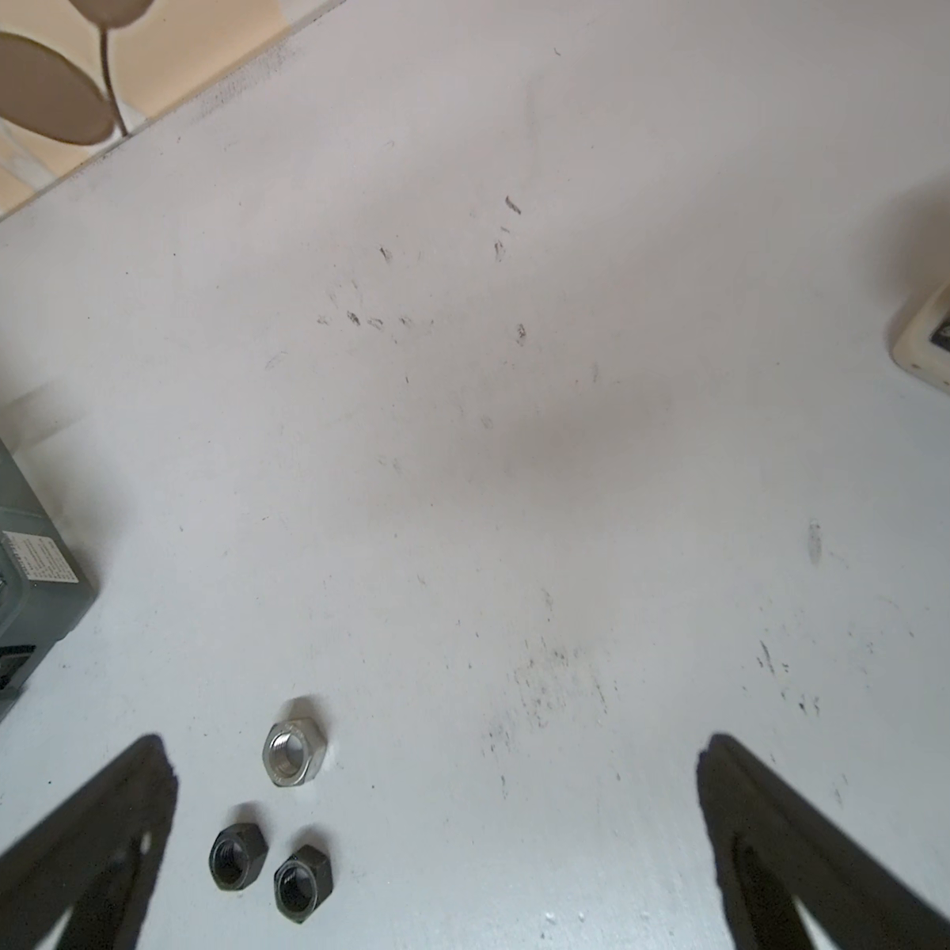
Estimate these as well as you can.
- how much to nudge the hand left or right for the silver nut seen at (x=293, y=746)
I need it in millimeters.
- 64mm left
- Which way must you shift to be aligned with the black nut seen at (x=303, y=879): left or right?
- Left
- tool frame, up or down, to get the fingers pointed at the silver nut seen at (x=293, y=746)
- Down
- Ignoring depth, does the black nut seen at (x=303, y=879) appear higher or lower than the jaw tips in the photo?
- Lower
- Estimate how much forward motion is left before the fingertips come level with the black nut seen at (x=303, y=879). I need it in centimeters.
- 6.6cm
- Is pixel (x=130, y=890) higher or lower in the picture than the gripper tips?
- Lower
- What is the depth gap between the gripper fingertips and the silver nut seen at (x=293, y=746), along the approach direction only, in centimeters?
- 10.0cm
